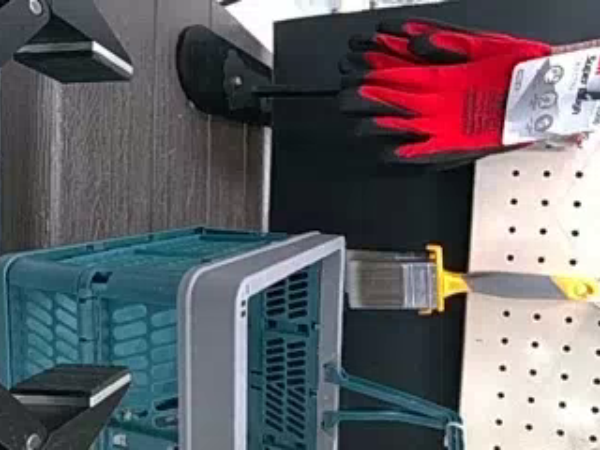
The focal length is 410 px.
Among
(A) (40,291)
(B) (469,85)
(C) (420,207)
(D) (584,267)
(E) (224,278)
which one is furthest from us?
(C) (420,207)

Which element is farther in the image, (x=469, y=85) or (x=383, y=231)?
(x=383, y=231)

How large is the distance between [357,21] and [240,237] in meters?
0.336

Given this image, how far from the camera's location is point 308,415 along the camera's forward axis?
392 millimetres

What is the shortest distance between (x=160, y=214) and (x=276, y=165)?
0.723ft

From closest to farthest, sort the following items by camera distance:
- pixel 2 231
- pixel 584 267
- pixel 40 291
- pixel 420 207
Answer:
1. pixel 40 291
2. pixel 2 231
3. pixel 584 267
4. pixel 420 207

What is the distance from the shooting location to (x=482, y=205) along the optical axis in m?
0.434

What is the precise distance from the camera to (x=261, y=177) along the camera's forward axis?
1.907ft

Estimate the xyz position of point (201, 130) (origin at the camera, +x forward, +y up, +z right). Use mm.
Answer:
(434, 100, -103)

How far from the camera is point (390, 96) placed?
34.1cm

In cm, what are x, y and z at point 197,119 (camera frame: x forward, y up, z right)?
(42.6, 11.0, -10.5)

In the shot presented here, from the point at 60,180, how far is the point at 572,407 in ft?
1.684

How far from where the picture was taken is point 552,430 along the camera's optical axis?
1.368ft

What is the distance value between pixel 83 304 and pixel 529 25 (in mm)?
517

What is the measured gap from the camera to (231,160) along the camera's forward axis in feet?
1.634

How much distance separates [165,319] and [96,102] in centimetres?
18.2

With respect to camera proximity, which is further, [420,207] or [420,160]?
[420,207]

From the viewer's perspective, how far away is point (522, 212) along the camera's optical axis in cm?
42.0

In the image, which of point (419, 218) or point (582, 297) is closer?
point (582, 297)

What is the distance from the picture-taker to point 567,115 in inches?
13.49

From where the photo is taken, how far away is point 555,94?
33.1 centimetres

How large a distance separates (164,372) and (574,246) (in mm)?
406

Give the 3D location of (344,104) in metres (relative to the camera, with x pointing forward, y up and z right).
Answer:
(0.348, 0.105, 0.038)
